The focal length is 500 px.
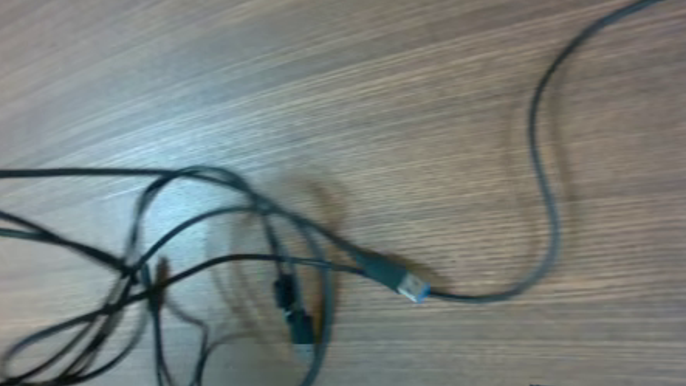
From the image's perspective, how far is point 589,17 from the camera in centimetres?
27.5

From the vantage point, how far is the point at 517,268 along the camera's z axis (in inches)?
10.77

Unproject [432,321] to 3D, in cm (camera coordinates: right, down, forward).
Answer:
(5.0, 7.3, 28.5)

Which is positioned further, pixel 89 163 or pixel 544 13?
pixel 89 163

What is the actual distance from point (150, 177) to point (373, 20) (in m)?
0.193

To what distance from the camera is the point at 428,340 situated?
28.5 cm

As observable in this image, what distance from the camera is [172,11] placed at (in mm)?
373

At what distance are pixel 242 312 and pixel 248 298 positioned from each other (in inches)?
0.42

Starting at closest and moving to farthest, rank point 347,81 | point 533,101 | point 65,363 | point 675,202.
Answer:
point 675,202
point 533,101
point 347,81
point 65,363

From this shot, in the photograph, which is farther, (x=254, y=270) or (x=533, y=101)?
(x=254, y=270)

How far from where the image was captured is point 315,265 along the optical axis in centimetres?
31.4

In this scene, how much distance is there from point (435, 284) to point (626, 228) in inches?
3.86

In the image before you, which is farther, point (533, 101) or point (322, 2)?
point (322, 2)

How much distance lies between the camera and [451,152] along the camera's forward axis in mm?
292

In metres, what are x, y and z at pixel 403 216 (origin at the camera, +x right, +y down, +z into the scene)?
(0.034, 0.014, 0.298)

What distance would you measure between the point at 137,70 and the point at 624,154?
329 millimetres

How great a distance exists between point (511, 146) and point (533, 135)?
0.012 metres

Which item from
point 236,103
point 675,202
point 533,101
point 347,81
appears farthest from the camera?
point 236,103

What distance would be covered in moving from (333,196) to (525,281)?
120 mm

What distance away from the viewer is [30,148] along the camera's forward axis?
0.415 meters

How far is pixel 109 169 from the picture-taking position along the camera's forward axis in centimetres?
38.2

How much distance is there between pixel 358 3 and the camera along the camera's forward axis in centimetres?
32.1

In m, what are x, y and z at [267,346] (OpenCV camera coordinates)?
(-0.050, 0.100, 0.319)
